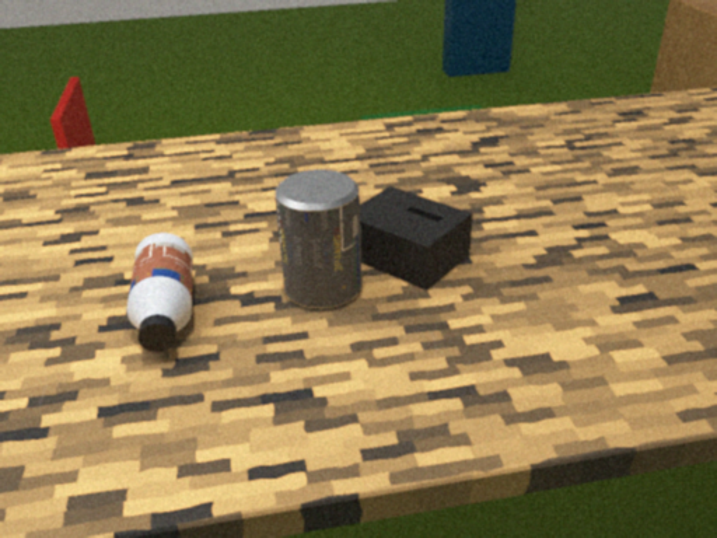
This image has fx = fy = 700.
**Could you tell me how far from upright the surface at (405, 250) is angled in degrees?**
0

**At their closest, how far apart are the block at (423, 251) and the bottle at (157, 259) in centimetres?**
15.0

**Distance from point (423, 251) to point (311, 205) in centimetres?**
12.2

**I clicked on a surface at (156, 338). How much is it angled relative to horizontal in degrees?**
90

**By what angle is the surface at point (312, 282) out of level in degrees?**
90

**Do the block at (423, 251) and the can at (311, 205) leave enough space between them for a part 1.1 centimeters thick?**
yes

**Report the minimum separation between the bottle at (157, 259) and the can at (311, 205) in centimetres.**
8.3

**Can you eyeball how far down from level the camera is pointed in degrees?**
34

